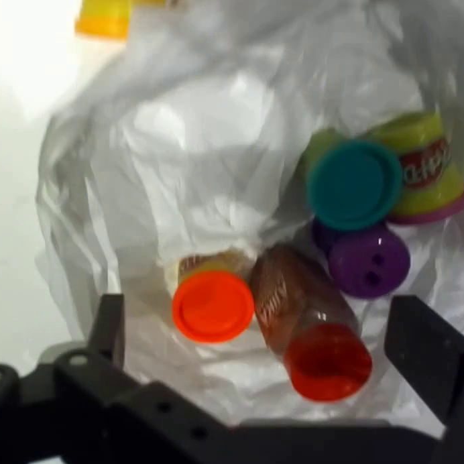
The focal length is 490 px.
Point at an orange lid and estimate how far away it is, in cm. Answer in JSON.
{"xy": [212, 302], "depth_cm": 30.3}
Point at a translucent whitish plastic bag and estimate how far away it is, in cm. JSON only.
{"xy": [239, 74], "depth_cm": 29.0}
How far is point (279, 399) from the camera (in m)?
0.330
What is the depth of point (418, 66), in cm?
28.4
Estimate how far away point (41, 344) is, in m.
0.384
